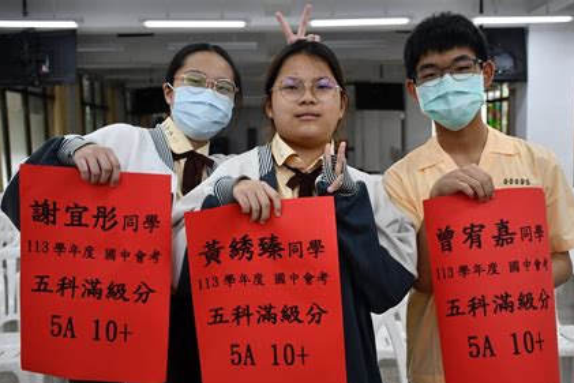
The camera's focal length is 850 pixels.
Which is closer to where the photo was taken from, the blue surgical mask at pixel column 201, row 112 or the eyeglasses at pixel column 300, row 87?
[A] the eyeglasses
[B] the blue surgical mask
A
How wide should I open the fingers to get around the red placard at pixel column 96, row 274?
[A] 0.13 m
[B] 0.27 m
[C] 0.06 m
B
If you measured the red placard at pixel column 96, row 274 with a tape, what would you get along its longest side?
[A] 0.39 m
[B] 0.25 m
A
Tell me the distance between the camera and the red placard at pixel column 96, row 274.
[A] 2.51 m
[B] 1.58 m
B
how long the eyeglasses at pixel column 300, row 87 is?
[A] 0.13 m
[B] 0.23 m
[C] 0.07 m
A
